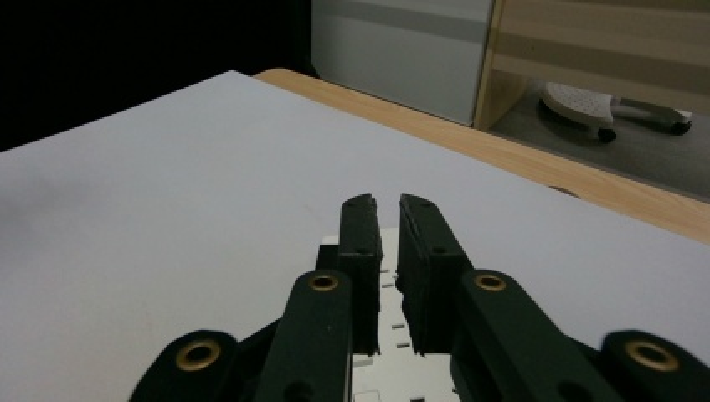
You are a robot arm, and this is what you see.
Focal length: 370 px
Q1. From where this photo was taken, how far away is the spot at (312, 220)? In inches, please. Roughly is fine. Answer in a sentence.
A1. The z-distance from the camera to the spot at (312, 220) is 13 in.

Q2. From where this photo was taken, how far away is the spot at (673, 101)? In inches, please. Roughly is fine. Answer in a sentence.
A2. The z-distance from the camera to the spot at (673, 101) is 45 in.

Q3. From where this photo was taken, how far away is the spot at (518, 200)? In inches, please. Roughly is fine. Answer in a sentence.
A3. The z-distance from the camera to the spot at (518, 200) is 14 in.

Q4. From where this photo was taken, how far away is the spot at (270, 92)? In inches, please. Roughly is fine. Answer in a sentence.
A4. The z-distance from the camera to the spot at (270, 92) is 22 in.

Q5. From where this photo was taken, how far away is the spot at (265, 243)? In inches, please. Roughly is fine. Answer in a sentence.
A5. The z-distance from the camera to the spot at (265, 243) is 12 in.

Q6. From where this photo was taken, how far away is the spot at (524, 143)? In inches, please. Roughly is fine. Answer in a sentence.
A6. The z-distance from the camera to the spot at (524, 143) is 63 in.

